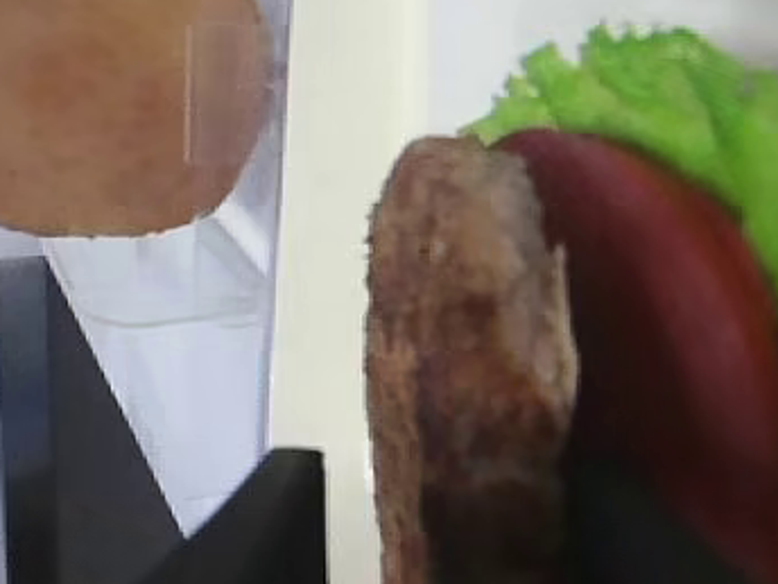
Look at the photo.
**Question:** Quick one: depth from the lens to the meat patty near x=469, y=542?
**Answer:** 11.4 cm

